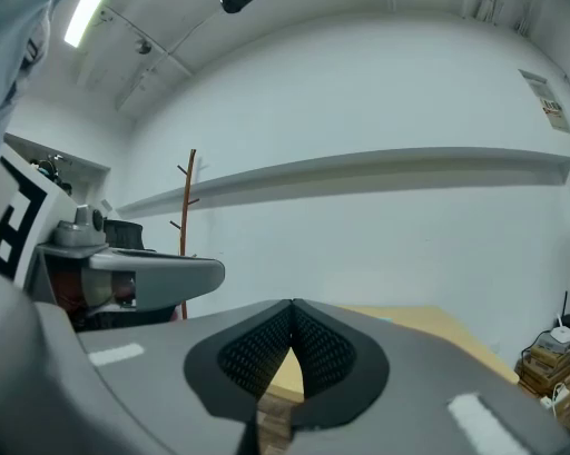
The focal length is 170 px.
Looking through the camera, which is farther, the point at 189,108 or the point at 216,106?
the point at 189,108

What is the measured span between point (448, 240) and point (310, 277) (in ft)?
2.40

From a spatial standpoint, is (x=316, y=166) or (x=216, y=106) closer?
(x=316, y=166)

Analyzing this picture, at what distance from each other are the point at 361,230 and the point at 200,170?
1.10 m

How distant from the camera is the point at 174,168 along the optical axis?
125.7 centimetres

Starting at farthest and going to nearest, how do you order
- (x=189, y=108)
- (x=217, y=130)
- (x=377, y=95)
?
1. (x=189, y=108)
2. (x=217, y=130)
3. (x=377, y=95)

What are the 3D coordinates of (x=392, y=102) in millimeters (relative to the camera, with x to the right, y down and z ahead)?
(539, -626, 629)

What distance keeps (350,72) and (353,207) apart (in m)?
0.82

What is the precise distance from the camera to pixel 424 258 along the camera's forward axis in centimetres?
66.0

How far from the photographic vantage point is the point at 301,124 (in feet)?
2.68

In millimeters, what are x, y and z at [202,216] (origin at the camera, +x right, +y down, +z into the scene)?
(-646, -82, 1241)

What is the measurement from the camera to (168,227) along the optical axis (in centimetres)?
142.8

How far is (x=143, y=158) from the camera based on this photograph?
163.9cm

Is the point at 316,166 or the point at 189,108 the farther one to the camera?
the point at 189,108

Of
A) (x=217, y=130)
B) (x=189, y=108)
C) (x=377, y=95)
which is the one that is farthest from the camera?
(x=189, y=108)

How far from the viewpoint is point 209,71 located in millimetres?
1348

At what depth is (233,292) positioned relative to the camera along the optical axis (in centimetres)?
106.2

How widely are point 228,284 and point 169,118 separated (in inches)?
75.36

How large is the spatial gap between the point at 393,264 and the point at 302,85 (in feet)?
3.80

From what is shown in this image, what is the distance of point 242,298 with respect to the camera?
1.03 m

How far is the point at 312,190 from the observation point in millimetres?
915

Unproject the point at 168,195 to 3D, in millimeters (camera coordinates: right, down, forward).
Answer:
(-1054, -280, 1344)

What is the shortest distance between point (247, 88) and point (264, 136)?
56.2cm
